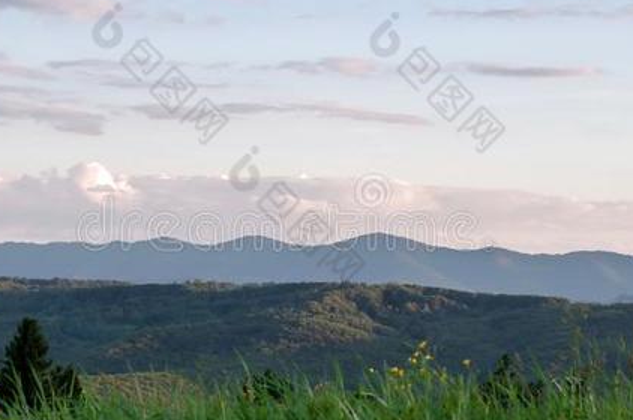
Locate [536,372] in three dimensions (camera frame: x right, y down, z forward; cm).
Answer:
(150, 111, 905)

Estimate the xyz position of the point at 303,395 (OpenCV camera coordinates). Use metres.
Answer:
(-0.09, 1.27, 9.00)

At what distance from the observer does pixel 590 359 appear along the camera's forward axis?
9.44 meters

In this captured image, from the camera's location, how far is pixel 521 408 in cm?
880

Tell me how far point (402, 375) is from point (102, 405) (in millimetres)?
2129

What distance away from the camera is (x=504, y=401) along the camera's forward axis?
9388 mm

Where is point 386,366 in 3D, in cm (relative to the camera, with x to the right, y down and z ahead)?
(50, 111, 938)

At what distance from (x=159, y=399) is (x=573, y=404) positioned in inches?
112

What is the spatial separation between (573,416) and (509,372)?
1195mm

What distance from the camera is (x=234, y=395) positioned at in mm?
9384

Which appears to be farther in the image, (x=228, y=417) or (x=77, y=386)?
(x=77, y=386)

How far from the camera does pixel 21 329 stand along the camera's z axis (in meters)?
38.2

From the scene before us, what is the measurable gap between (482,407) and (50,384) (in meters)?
3.11

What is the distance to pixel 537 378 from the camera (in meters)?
9.38

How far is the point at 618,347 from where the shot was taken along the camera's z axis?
9.52 meters

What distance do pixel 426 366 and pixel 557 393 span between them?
1.03 metres

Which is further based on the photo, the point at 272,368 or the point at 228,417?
the point at 272,368

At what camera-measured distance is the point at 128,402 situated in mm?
9089

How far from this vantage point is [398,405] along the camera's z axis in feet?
28.6

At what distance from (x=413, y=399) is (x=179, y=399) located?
1689 mm
